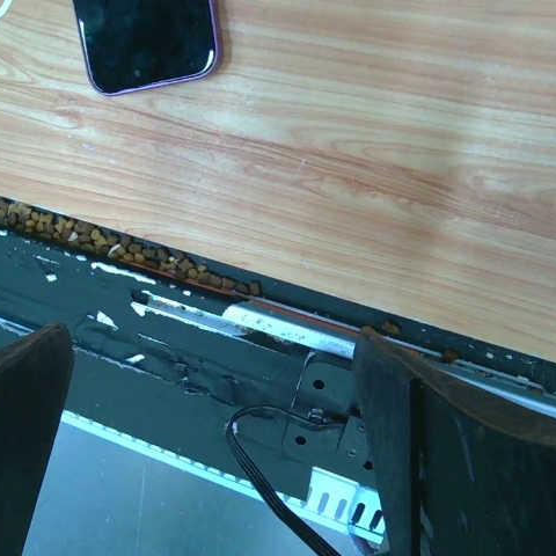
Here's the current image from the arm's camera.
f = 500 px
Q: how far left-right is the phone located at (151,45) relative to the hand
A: It comes to 3.2 cm left.
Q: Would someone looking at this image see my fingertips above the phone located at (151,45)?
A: No.
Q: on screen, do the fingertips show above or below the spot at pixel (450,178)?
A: In the photo, the fingertips are below the spot at pixel (450,178).
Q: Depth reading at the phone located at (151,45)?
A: 23.7 cm.
